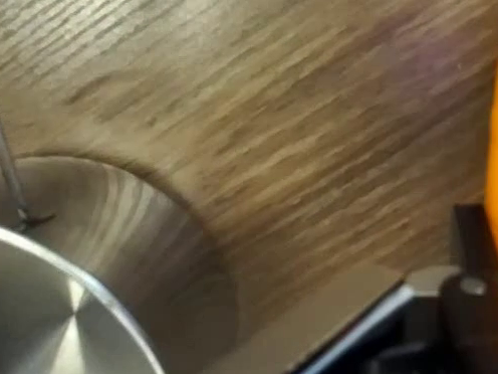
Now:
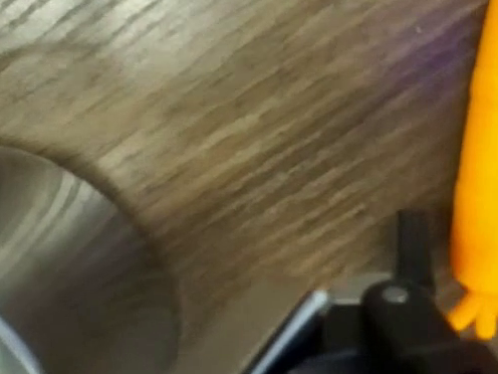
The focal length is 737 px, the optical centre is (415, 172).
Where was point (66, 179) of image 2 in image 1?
[146, 190]
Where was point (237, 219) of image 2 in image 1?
[293, 229]
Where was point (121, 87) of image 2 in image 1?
[197, 111]
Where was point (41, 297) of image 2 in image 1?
[137, 294]
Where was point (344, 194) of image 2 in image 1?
[389, 209]
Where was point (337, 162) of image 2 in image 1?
[383, 180]
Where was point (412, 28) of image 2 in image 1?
[453, 65]
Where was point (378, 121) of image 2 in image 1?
[420, 145]
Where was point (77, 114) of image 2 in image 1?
[156, 133]
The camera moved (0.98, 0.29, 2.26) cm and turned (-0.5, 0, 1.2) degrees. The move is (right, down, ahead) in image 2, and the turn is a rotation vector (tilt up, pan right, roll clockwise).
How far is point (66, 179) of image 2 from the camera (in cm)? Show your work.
Match in image 1: (146, 190)
Lens distortion: small
With the camera's turn undone = (146, 190) rotated by (0.5, 0, -1.2) degrees = (146, 189)
Disparity in x = 146 - 66 = 80 px
Pixels from centre = 146 - 415 = -269 px
Depth = (focal length * move right - pixels from centre * move ahead) / disparity = (737 * 0.98 - (-269) * 2.26) / 80 = (722.26 - (-607.94)) / 80 = 1330.2 / 80 = 16.6 cm
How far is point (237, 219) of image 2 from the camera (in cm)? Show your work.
Match in image 1: (293, 229)
Lens distortion: small
With the camera's turn undone = (293, 229) rotated by (0.5, 0, -1.2) degrees = (294, 225)
Disparity in x = 294 - 237 = 57 px
Pixels from centre = 294 - 415 = -121 px
Depth = (focal length * move right - pixels from centre * move ahead) / disparity = (737 * 0.98 - (-121) * 2.26) / 57 = (722.26 - (-273.46)) / 57 = 995.72 / 57 = 17.5 cm
